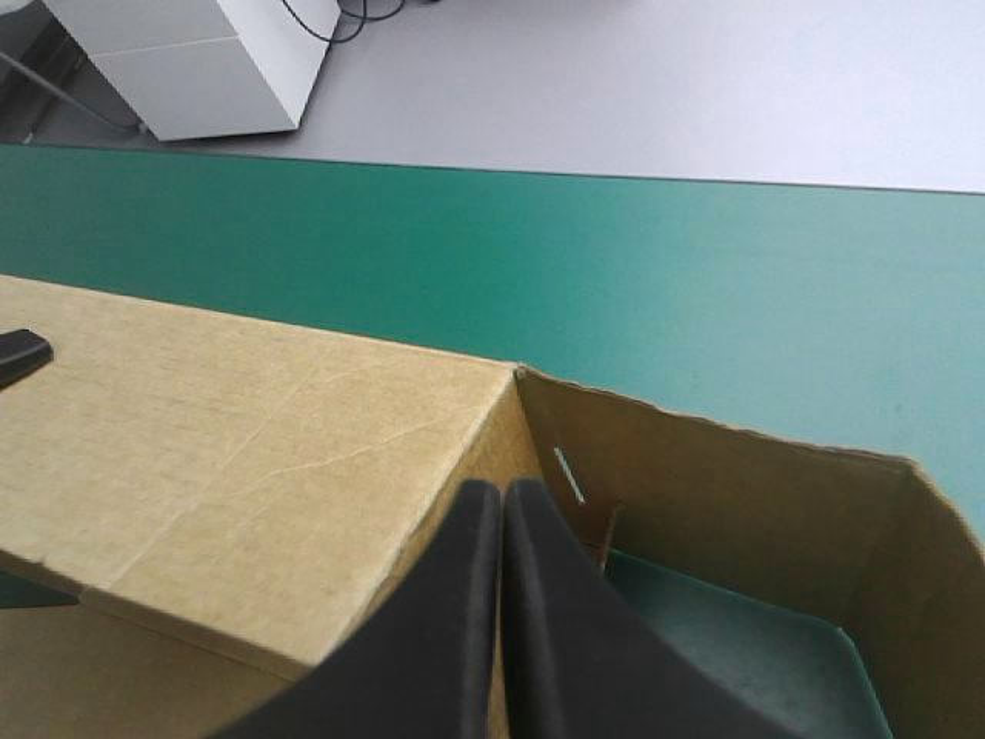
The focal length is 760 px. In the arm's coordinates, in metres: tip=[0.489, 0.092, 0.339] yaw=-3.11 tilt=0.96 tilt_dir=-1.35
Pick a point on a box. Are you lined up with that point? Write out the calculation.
Box: at (231, 481)
Where the gripper would land if lowered straight down: (635, 724)
Error right in the picture ~ -0.084 m
Error up in the picture ~ 0.036 m
Picture right, in the arm's axes = (cos(yaw), sin(yaw)) = (cos(-3.11), sin(-3.11)) = (-1.000, -0.032)
Picture up, in the arm's axes = (-sin(yaw), cos(yaw)) = (0.032, -1.000)
Move = error right * picture right + error up * picture up = -0.084 * (-1.000, -0.032) + 0.036 * (0.032, -1.000) = (0.085, -0.033) m
Goal = tip + move = (0.489, 0.092) + (0.085, -0.033) = (0.574, 0.059) m
Distance to move = sqrt(0.085**2 + (-0.033)**2) = 0.091 m
Lined up (within 0.02 m)? 0.091 >= 0.02, so no
